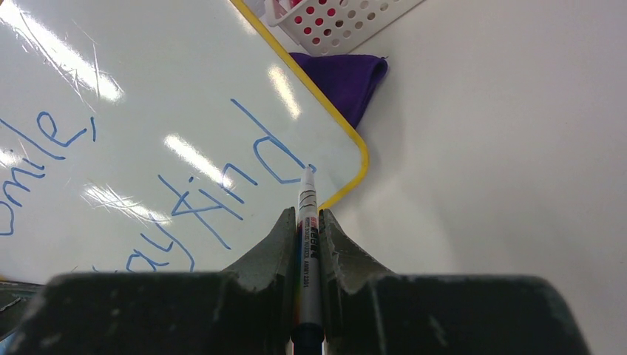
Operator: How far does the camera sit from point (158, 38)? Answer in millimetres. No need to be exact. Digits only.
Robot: 230
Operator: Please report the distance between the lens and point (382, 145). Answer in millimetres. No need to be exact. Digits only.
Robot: 283
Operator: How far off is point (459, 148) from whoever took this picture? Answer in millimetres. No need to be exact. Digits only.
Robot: 239
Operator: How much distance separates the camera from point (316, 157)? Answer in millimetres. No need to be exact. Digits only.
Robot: 247
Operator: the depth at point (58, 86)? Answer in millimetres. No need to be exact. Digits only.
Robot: 247
